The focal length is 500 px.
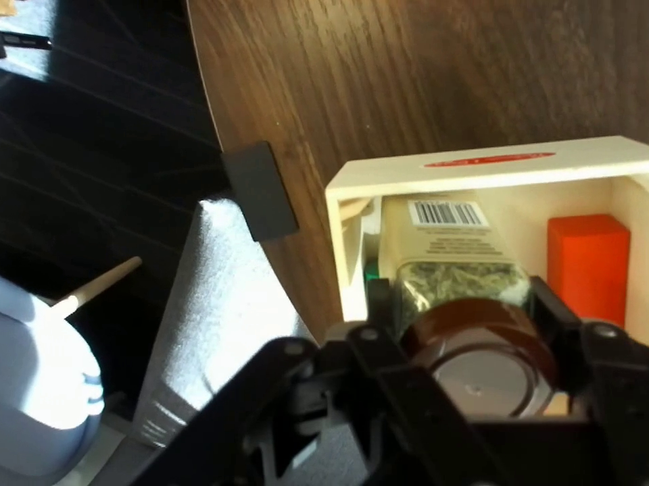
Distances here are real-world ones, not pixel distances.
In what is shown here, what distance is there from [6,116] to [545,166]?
157.8cm

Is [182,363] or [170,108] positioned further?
[170,108]

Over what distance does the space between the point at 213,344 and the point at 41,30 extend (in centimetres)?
90.5

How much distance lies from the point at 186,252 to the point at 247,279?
153mm

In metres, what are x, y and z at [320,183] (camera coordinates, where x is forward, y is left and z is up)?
(0.257, 0.002, 0.031)

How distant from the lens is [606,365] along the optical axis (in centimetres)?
9.8

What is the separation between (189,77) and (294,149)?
44.53 inches

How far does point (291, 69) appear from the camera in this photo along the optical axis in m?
0.24

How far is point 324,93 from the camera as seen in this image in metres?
0.24

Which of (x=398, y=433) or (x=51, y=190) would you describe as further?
(x=51, y=190)

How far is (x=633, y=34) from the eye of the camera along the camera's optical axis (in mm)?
206

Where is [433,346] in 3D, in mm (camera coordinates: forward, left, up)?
(128, -28, -27)

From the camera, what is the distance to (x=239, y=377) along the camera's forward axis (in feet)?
0.35

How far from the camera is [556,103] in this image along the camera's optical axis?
0.728ft

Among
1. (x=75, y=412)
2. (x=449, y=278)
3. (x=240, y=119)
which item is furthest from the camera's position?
(x=75, y=412)

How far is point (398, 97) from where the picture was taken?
0.23m

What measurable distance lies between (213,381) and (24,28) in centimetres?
100.0

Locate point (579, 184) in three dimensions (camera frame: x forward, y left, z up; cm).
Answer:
(23.1, -12.3, 2.8)

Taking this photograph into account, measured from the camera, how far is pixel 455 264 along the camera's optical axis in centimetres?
15.0

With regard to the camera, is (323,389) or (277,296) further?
(277,296)

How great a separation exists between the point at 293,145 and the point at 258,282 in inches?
31.99

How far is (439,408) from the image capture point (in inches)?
3.47

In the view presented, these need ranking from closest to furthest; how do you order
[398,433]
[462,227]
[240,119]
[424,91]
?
[398,433] → [462,227] → [424,91] → [240,119]
